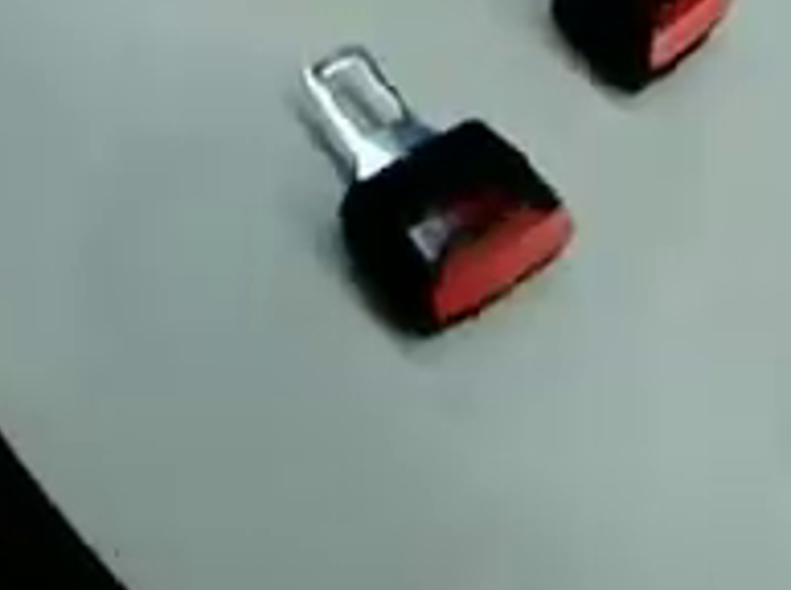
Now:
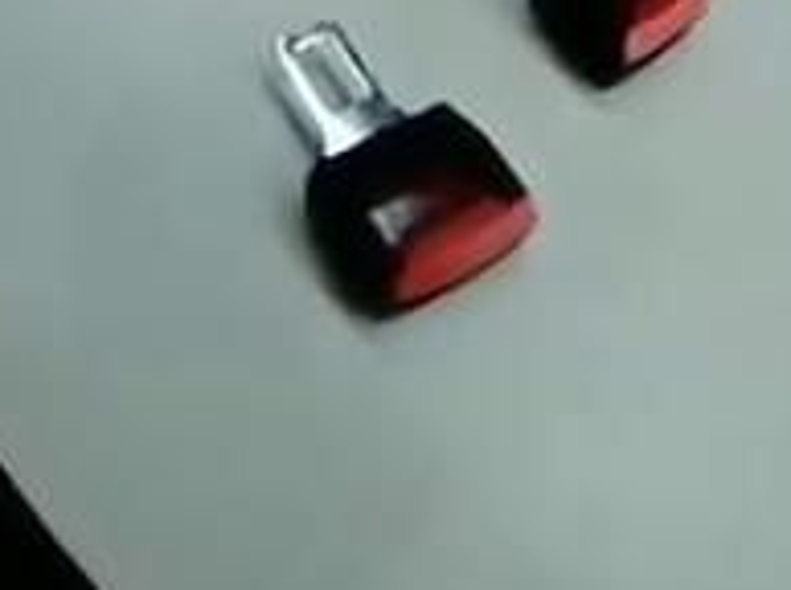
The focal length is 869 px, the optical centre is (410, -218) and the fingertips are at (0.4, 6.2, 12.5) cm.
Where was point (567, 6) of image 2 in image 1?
[589, 15]
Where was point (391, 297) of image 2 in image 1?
[431, 314]
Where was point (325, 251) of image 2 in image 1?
[364, 272]
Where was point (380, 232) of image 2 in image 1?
[419, 250]
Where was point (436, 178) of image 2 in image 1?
[470, 193]
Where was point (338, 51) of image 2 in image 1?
[364, 74]
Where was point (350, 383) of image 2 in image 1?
[390, 402]
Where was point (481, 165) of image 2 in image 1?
[514, 178]
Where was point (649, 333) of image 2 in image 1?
[687, 337]
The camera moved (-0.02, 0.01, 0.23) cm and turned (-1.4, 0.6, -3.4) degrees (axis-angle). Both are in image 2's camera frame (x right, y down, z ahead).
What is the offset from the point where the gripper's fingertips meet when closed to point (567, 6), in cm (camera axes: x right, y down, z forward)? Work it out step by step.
In image 1: (589, 15)
Lens distortion: small
With the camera's turn undone = (589, 15) rotated by (1.4, -0.6, 3.4) degrees = (565, 2)
Shift in y = 2 − 6 = -4 px, too small to triangulate
Estimated depth ≈ 27.3 cm
Right of the camera ≈ 5.1 cm
Down from the camera ≈ 7.3 cm
From the fingertips = (right, down, depth) − fingertips = (5.1, 7.3, 27.3) − (0.4, 6.2, 12.5) = (4.7, 1.1, 14.8) cm
Between the fingers? no
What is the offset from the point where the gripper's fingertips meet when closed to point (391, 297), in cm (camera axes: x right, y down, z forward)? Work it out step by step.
In image 1: (431, 314)
Lens distortion: too large to triangulate
Estimated depth ≈ 19.4 cm
Right of the camera ≈ -0.5 cm
Down from the camera ≈ 13.1 cm
From the fingertips = (right, down, depth) − fingertips = (-0.5, 13.1, 19.4) − (0.4, 6.2, 12.5) = (-0.9, 6.9, 6.9) cm
Between the fingers? no
